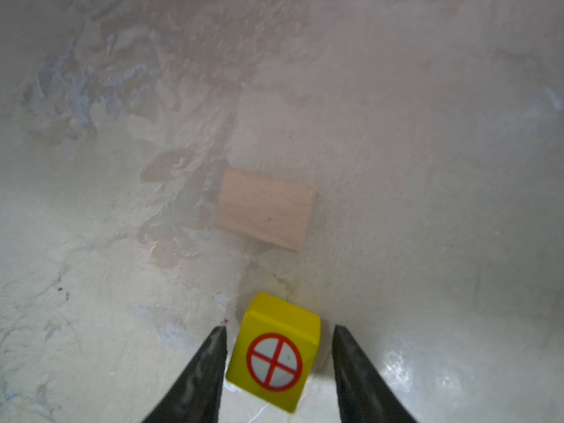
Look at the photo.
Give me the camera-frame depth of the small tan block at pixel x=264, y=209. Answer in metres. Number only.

0.075

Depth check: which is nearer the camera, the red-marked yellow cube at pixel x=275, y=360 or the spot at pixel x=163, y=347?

red-marked yellow cube at pixel x=275, y=360

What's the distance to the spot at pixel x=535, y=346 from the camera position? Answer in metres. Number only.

0.091

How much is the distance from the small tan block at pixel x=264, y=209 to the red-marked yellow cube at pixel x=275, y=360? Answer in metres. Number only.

0.053

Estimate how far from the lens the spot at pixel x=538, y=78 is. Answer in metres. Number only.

0.085

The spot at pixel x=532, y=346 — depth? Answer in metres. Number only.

0.091

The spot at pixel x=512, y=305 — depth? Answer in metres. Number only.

0.092

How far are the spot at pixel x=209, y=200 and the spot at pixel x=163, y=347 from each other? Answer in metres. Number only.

0.072

